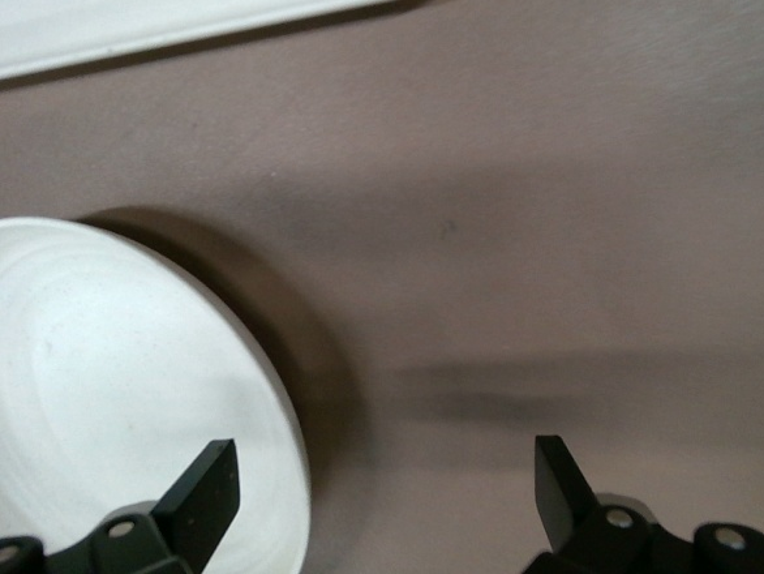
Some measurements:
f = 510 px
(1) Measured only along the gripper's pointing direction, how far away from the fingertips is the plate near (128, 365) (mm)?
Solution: That'd be 56mm.
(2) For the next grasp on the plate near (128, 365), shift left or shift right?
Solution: left
